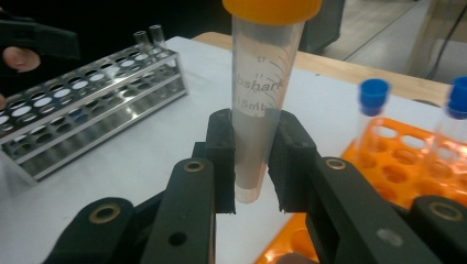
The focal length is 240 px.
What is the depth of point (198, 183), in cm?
6.5
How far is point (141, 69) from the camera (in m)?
0.326
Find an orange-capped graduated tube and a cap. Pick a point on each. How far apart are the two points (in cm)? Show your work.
Orange-capped graduated tube: pixel (268, 21), depth ≈ 5.2 cm
Cap: pixel (375, 86), depth ≈ 14.1 cm
Gap in the image plane ≈ 7.7 cm
Depth gap = 14.1 - 5.2 = 8.9 cm
Straight-line distance = sqrt(gap in the image plane^2 + depth gap^2) = sqrt(7.7^2 + 8.9^2) = 11.8 cm
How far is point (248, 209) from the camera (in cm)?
23.1
